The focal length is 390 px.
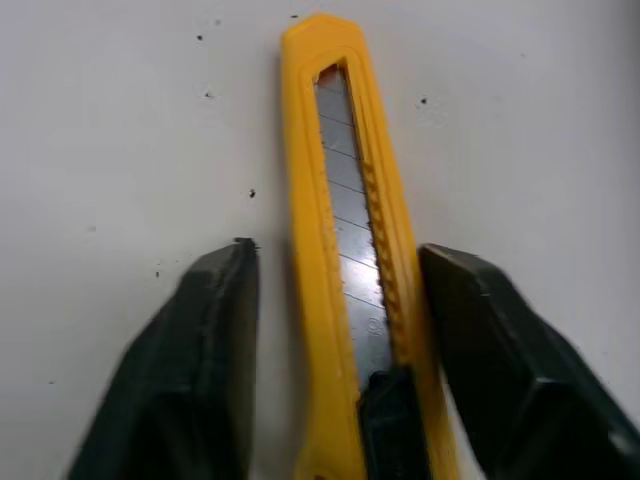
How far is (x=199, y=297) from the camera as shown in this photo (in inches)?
2.65

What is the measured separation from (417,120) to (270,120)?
0.130ft

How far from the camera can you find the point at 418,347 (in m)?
0.087

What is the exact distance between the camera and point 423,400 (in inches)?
3.25

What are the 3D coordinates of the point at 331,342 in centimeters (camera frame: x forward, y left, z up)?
(8.5, -0.3, -2.3)

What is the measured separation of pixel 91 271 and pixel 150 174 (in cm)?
2.9

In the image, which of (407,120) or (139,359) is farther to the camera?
(407,120)

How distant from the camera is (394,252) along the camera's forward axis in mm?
95

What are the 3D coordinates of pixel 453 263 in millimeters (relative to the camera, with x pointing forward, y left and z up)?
(83, -28, -5)

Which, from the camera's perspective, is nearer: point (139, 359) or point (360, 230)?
point (139, 359)

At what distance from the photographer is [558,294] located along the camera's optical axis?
9.2 centimetres

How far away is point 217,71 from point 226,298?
7.3cm

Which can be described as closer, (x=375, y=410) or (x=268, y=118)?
(x=375, y=410)

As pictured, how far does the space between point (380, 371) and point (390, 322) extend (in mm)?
11

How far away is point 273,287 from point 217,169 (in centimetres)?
3.6

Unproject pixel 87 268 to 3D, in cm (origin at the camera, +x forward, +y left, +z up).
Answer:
(9.8, 5.8, -0.8)

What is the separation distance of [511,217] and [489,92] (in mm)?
39

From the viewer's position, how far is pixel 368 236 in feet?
0.328

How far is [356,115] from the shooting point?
0.100 metres

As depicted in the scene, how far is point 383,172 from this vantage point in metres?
0.094

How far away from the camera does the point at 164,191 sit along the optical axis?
0.339 feet
